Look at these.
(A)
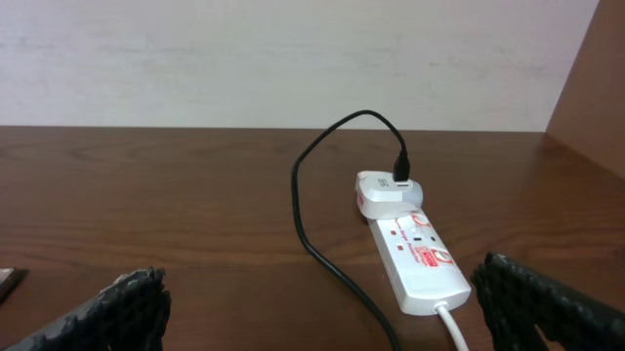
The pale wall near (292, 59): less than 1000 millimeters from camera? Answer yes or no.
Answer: Yes
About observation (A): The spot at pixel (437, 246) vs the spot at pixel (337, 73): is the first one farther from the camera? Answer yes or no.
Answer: No
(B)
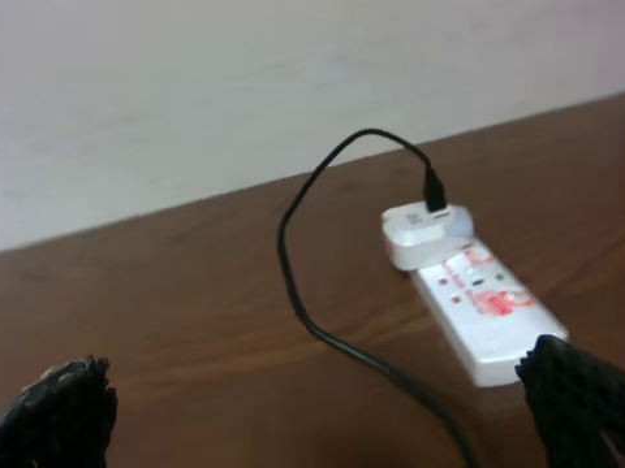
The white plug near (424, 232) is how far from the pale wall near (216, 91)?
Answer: The distance of the pale wall near (216, 91) from the white plug near (424, 232) is about 354 millimeters.
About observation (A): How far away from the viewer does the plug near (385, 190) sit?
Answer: Seen from the camera, the plug near (385, 190) lies at a depth of 341 millimeters.
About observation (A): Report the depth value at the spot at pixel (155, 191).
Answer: The spot at pixel (155, 191) lies at roughly 415 millimeters from the camera.
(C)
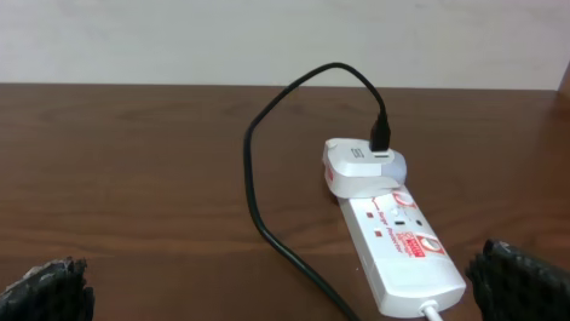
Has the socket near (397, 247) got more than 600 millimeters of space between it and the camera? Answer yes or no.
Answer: No
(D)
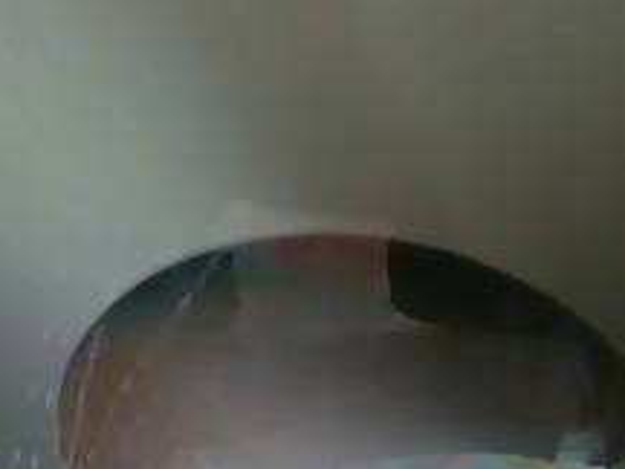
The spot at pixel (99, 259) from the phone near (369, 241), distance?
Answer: In the real scene, the spot at pixel (99, 259) and the phone near (369, 241) are separated by 19 millimeters, point to point.
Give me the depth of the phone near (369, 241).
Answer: Measured from the camera, the phone near (369, 241) is 64 millimeters away.
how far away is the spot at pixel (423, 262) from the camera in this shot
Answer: The range from the camera to the spot at pixel (423, 262) is 64 millimeters.
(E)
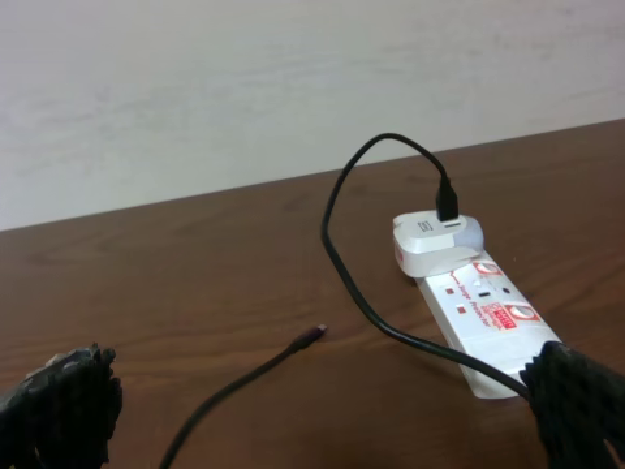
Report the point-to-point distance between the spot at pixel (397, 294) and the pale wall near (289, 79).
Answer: The Euclidean distance from the spot at pixel (397, 294) to the pale wall near (289, 79) measures 328 millimeters.
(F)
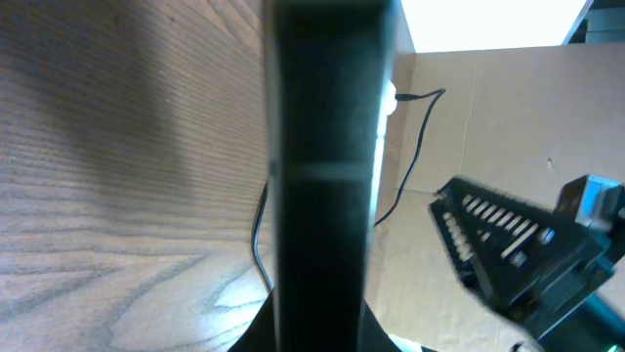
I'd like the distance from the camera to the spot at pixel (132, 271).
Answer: The spot at pixel (132, 271) appears at a camera distance of 205 millimeters.
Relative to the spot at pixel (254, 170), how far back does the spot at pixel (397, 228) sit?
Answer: With the spot at pixel (254, 170) set to zero depth, the spot at pixel (397, 228) sits at 605 millimeters.
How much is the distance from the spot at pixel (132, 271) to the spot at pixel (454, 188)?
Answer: Going straight from the spot at pixel (132, 271) to the spot at pixel (454, 188) covers 222 millimeters.
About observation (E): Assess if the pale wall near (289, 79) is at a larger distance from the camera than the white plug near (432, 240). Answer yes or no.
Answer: Yes
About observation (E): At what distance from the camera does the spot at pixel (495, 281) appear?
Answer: The spot at pixel (495, 281) sits 319 millimeters from the camera.
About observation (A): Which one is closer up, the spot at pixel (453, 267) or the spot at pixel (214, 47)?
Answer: For the spot at pixel (453, 267) versus the spot at pixel (214, 47), closer to the camera is the spot at pixel (453, 267).
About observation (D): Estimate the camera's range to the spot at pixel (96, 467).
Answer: The depth at the spot at pixel (96, 467) is 75 millimeters.
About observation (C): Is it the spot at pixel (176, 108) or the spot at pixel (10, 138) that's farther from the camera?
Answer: Of the spot at pixel (176, 108) and the spot at pixel (10, 138), the one sitting further away is the spot at pixel (176, 108).
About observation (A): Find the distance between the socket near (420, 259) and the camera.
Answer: The socket near (420, 259) sits 299 millimeters from the camera.
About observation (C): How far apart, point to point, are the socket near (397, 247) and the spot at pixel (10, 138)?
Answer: The estimated distance from the spot at pixel (10, 138) to the socket near (397, 247) is 430 millimeters.
